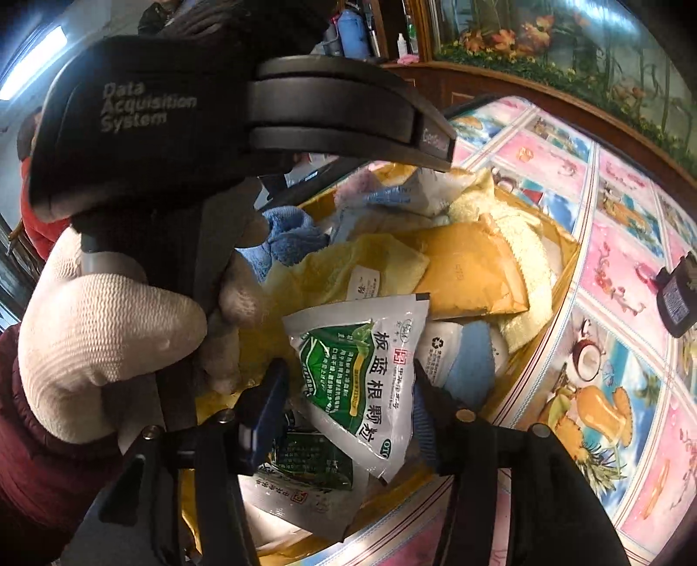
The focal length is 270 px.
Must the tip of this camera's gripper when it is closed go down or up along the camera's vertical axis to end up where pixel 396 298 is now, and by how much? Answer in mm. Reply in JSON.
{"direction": "up", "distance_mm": 35}

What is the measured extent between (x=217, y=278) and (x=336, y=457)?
0.302ft

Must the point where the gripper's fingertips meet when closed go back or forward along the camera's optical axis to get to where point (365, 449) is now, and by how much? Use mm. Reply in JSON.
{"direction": "back", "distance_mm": 26}

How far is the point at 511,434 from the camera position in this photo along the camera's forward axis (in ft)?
0.21

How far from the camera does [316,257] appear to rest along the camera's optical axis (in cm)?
13.6

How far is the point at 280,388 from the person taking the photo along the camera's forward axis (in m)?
0.09

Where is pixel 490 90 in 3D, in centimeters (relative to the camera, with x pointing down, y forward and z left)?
(-92.1, 80.7, -65.3)

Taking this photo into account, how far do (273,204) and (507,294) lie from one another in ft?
0.81

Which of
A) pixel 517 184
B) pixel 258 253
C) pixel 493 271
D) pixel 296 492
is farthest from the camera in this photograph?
pixel 517 184

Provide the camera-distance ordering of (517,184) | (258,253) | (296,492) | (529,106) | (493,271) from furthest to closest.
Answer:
(529,106), (517,184), (258,253), (493,271), (296,492)

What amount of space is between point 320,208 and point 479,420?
19.4 centimetres

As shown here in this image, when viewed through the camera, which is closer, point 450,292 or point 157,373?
point 157,373

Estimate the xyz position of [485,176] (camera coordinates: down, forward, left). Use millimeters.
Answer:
(-87, 163, -102)

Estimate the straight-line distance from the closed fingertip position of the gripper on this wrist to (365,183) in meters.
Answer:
0.13

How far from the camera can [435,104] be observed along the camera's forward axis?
42.46 inches

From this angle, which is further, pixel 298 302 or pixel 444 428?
pixel 298 302

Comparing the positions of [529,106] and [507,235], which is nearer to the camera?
[507,235]

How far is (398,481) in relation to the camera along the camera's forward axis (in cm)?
8.8

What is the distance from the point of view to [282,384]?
0.315 feet

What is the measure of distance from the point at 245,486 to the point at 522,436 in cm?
11.8

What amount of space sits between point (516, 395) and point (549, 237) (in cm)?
11.5

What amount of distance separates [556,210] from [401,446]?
10.68 inches

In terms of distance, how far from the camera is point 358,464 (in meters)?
0.10

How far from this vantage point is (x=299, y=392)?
0.11m

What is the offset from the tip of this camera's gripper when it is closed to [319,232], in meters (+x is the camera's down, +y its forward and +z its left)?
(-0.082, 0.062, 0.019)

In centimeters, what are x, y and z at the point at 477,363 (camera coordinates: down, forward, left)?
(3.4, 11.9, -6.5)

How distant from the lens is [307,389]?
0.359 ft
